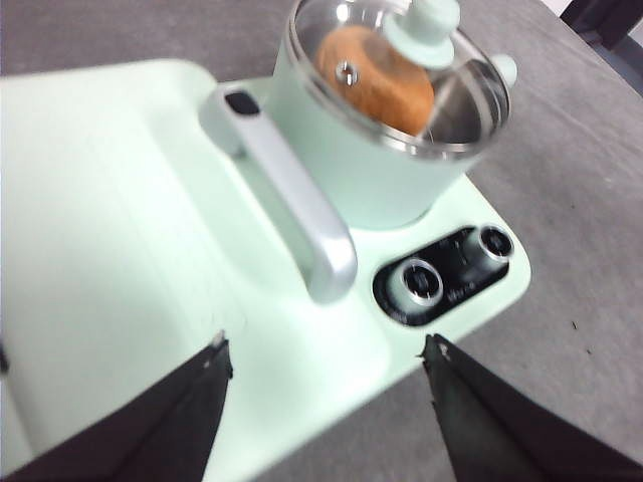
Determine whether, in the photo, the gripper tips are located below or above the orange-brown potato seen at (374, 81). below
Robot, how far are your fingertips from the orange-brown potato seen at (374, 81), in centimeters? ~22.0 centimeters
